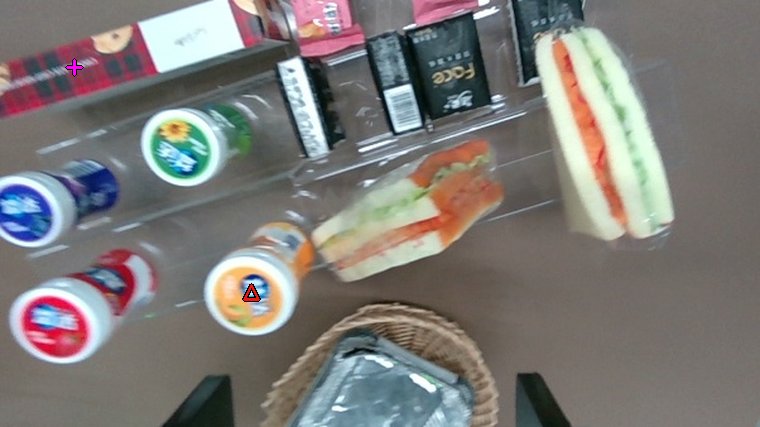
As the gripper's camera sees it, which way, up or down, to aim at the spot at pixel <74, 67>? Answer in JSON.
{"value": "up"}
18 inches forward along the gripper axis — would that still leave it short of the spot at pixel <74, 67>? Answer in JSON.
{"value": false}
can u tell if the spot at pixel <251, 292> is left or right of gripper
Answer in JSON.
{"value": "left"}
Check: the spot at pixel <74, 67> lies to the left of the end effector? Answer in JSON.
{"value": true}
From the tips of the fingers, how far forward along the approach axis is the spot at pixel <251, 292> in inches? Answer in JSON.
{"value_in": 5.8}
